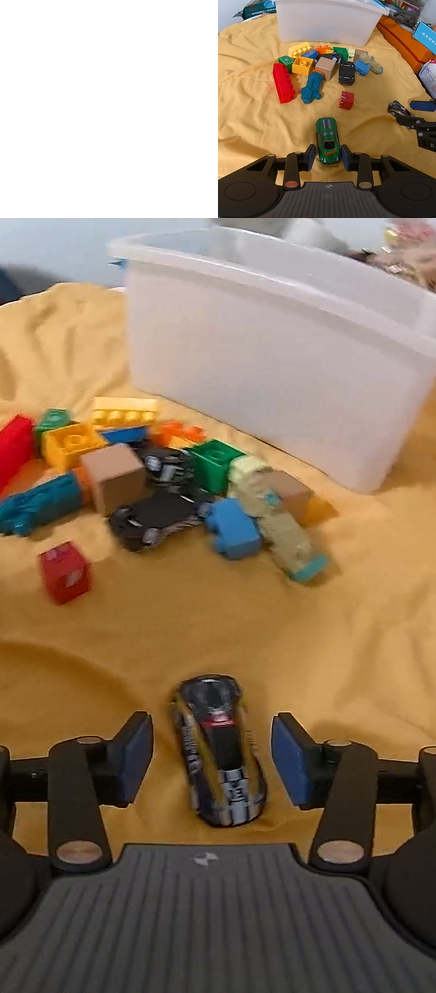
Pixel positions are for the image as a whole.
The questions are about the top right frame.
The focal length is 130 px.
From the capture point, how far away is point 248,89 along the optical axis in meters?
0.19

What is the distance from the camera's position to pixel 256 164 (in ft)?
0.24

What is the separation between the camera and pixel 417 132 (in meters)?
0.13

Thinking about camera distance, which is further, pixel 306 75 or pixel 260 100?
pixel 306 75

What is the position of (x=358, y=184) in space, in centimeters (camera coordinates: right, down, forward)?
(1.7, 4.1, 5.8)

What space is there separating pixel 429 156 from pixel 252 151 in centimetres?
30.6

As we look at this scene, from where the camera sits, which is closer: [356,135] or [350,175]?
[350,175]

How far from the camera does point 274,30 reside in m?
0.30

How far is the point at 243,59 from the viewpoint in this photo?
0.23 meters

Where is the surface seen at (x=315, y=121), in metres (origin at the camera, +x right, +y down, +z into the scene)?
(-0.017, 0.018, 0.181)

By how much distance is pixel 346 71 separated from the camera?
226mm

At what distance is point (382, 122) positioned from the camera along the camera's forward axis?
0.19m

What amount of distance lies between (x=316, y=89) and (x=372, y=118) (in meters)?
0.10

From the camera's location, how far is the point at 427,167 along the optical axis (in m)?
0.16

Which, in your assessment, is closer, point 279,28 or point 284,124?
point 284,124

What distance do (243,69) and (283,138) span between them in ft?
0.55

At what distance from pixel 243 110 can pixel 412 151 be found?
11.53 inches
